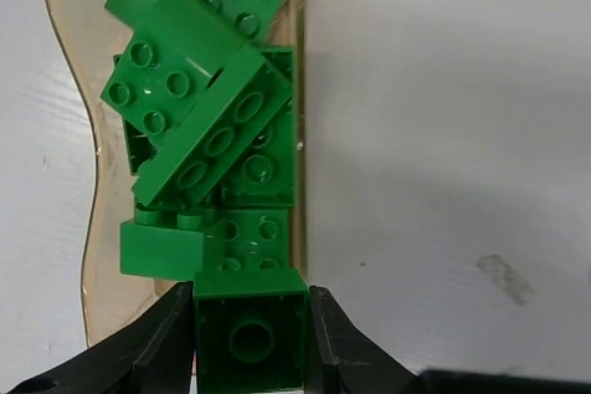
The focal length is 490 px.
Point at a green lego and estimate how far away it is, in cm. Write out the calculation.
Position in the image: (251, 91)
Endpoints: (152, 204), (271, 65)
Span in the image = √((271 - 152)² + (204 - 65)²) = 183 px
Real span ≈ 6.2 cm
Depth = focal length · real span / span in the image = 490 · 6.2 / 183 = 16.6 cm
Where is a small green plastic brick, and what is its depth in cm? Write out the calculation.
Position in the image: (251, 315)
Endpoints: (250, 272), (253, 391)
Span in the image = √((253 - 250)² + (391 - 272)²) = 119 px
Real span ≈ 3.4 cm
Depth = focal length · real span / span in the image = 490 · 3.4 / 119 = 14.0 cm
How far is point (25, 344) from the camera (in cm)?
25.6
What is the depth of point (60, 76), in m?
0.22
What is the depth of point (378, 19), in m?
0.20
